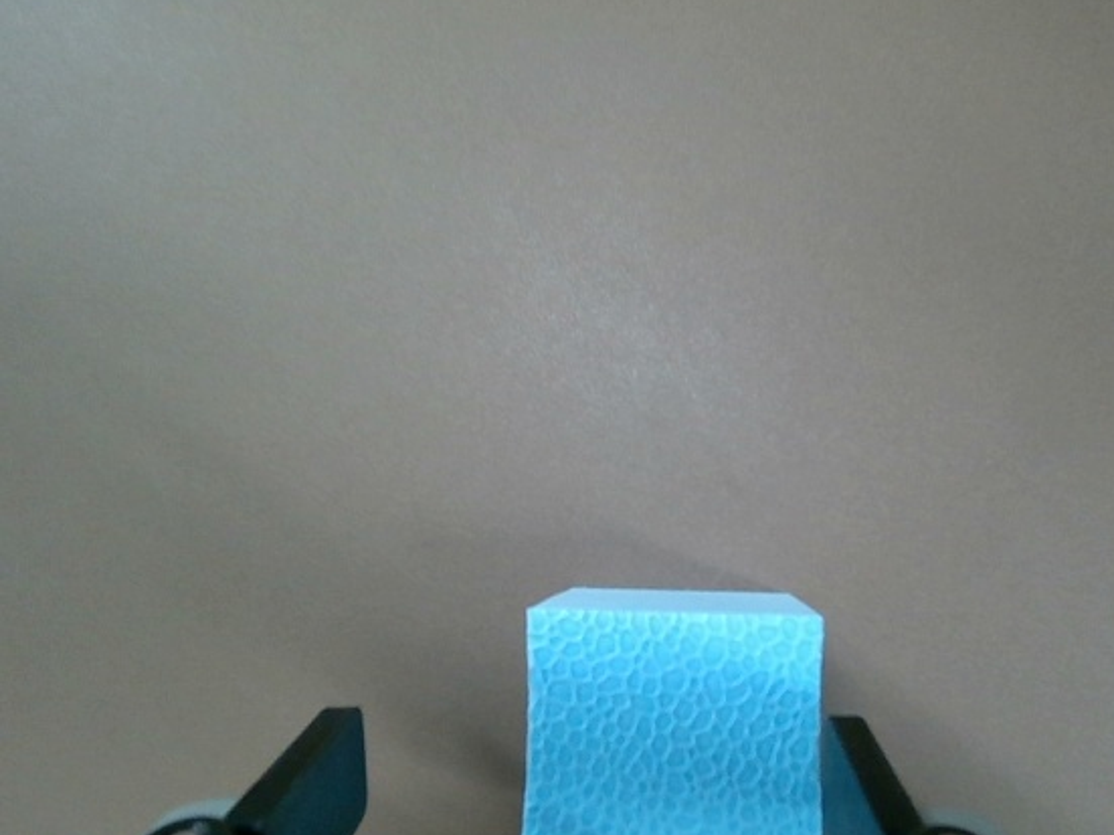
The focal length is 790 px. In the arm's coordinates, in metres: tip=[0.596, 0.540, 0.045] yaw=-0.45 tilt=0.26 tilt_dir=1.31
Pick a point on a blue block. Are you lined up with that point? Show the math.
Blue block: at (676, 757)
Where the gripper would land: (600, 730)
Offset right in the image ≈ 0.016 m
Offset up in the image ≈ -0.002 m
Image right, in the arm's axes = (cos(yaw), sin(yaw)) = (cos(-0.45), sin(-0.45)) = (0.900, -0.435)
Image up, in the arm's axes = (-sin(yaw), cos(yaw)) = (0.435, 0.900)
Move = offset right × image right + offset up × image up = 0.016 × (0.900, -0.435) + (-0.002) × (0.435, 0.900) = (0.014, -0.009) m
Target = tip + move = (0.596, 0.540) + (0.014, -0.009) = (0.610, 0.531) m
Length of the move = √(0.014² + (-0.009)²) = 0.017 m
Lined up (within 0.02 m)? 0.017 < 0.02, so yes
